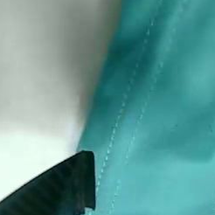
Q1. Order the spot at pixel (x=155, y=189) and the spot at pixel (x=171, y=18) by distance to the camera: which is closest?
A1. The spot at pixel (x=171, y=18)

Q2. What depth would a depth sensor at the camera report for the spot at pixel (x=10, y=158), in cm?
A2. 14.1 cm

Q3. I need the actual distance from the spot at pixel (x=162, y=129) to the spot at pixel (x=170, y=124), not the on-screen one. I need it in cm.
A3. 0.3 cm

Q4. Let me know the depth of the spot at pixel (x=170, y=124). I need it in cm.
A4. 13.7 cm

